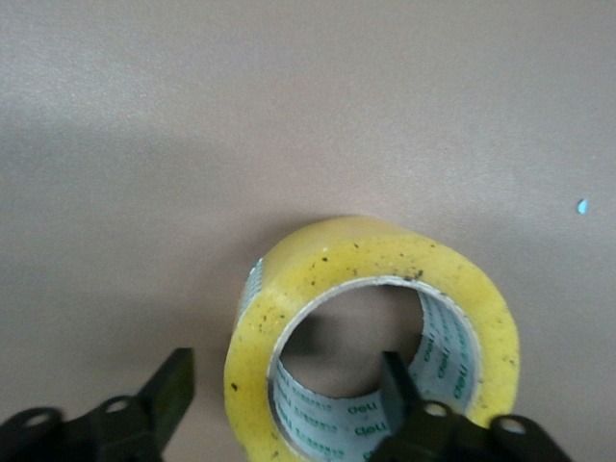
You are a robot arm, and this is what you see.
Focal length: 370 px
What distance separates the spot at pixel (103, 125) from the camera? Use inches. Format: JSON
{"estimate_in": 6}

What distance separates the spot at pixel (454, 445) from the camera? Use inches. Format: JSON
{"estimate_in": 4}

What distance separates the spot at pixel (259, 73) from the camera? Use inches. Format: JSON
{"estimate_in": 6}

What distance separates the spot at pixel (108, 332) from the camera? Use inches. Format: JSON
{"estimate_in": 7}

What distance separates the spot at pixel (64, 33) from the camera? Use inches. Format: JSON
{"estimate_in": 6}

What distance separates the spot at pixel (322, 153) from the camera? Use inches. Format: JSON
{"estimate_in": 6}

